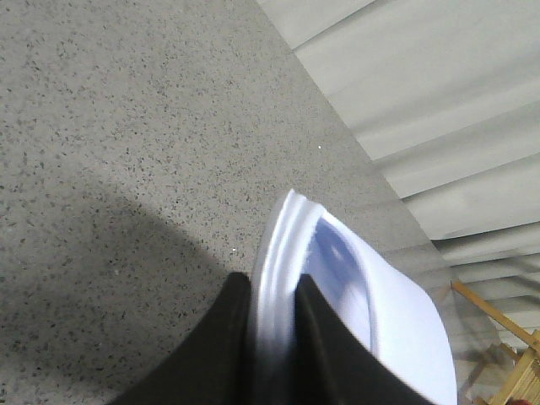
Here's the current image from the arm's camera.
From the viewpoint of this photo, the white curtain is 60 cm away.
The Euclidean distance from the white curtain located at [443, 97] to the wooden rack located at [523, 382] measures 60 cm.
